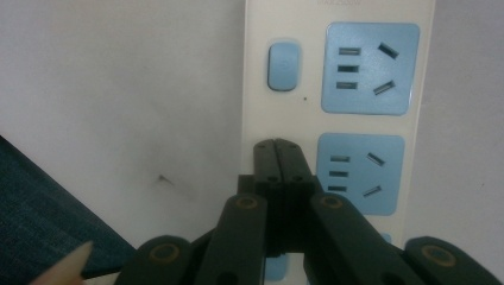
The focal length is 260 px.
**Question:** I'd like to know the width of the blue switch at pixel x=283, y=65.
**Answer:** It measures about 1.2 centimeters.

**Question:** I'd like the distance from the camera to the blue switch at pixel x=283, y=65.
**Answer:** That's 10.0 centimeters.

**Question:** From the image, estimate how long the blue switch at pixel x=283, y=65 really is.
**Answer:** I'd say 1.8 centimeters.

